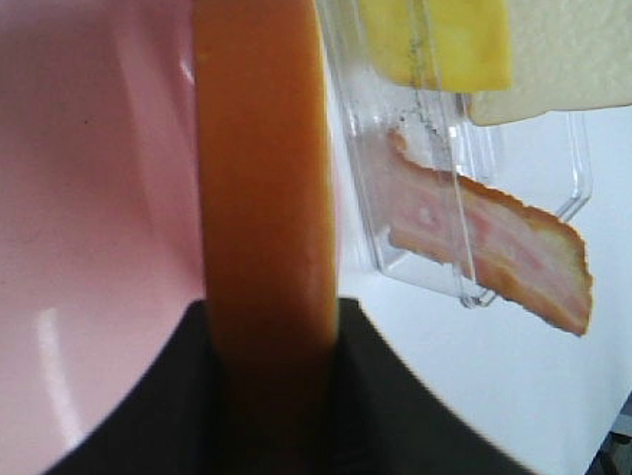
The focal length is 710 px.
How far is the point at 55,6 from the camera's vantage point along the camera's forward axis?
0.192 metres

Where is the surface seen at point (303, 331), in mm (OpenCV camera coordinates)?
(-2, 12, 96)

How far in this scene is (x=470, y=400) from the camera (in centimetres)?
41.3

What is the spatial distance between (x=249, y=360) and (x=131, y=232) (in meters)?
0.135

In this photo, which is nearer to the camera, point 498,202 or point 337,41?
point 498,202

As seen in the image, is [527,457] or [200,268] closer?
[200,268]

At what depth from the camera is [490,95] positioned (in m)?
0.364

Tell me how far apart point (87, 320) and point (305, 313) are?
134mm

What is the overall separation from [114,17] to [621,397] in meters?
0.539

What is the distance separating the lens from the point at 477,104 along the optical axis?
36.9cm

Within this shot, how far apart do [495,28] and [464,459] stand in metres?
0.199

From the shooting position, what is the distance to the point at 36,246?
19.6cm

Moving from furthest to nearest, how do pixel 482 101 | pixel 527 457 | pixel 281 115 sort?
pixel 527 457 → pixel 482 101 → pixel 281 115

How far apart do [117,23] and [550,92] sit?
22.4cm

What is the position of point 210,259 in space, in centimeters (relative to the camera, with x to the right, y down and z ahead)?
(-1.4, 0.3, 9.2)

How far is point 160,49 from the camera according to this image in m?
0.218

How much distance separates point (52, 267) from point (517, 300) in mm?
170

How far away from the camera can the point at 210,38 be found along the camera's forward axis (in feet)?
0.295

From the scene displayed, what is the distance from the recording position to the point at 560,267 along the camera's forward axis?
252mm

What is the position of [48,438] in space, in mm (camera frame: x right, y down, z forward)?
(-75, 56, 203)

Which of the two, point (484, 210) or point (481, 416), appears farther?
point (481, 416)

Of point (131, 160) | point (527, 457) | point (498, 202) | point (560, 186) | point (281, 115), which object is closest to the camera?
point (281, 115)

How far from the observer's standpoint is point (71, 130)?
0.200 metres
